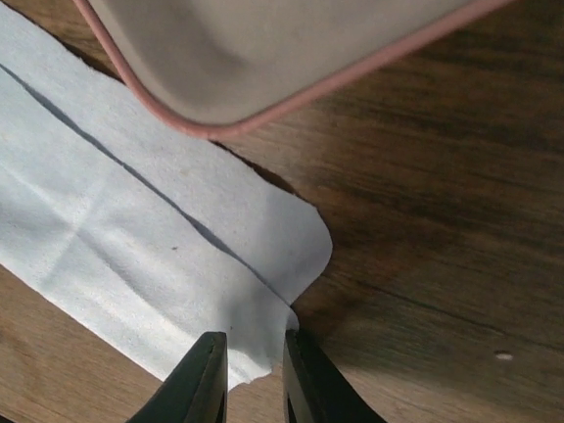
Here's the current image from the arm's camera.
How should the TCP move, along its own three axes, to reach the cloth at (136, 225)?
The gripper should go 3.0 cm left, 2.9 cm up and 1.3 cm forward.
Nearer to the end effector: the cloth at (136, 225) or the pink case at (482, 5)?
Go with the cloth.
